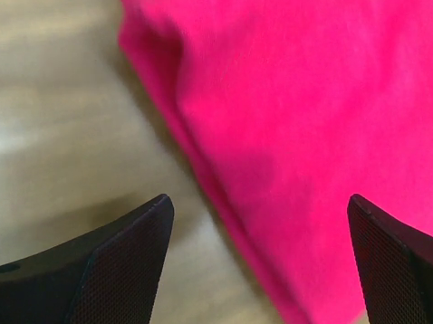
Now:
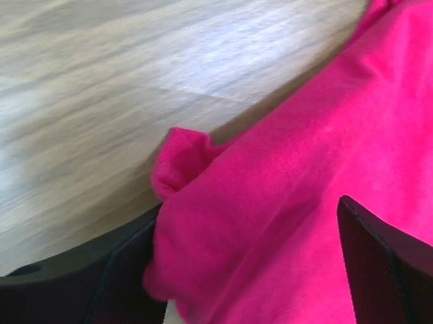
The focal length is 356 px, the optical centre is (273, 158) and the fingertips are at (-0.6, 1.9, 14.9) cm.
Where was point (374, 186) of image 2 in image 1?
[355, 49]
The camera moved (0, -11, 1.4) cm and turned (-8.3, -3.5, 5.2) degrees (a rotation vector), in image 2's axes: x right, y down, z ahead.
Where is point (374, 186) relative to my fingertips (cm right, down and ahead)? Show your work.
Match in image 1: (355, 49)
Lens distortion: small
Corrected for the turn = (355, 49) rotated by (8.3, 3.5, -5.2) degrees = (370, -21)
Disparity in y = -21 - 186 = -207 px
Pixels from centre = -21 - 158 = -179 px
Depth = (focal length · move down - pixels from centre · move ahead) / disparity = (356 · (-11) - (-179) · 1.4) / (-207) = (-3916 - (-250.6)) / (-207) = -3665.4 / (-207) = 17.7 cm
Right of the camera = (x - centre x) · depth / focal length = (374 - 273) · 17.7 / 356 = 5.0 cm
Down from the camera = (y - centre y) · depth / focal length = (186 - 158) · 17.7 / 356 = 1.4 cm
From the fingertips = (right, down, depth) - fingertips = (5.0, 1.4, 17.7) - (-0.6, 1.9, 14.9) = (5.6, -0.5, 2.8) cm
Would the fingertips close on that exact spot? no
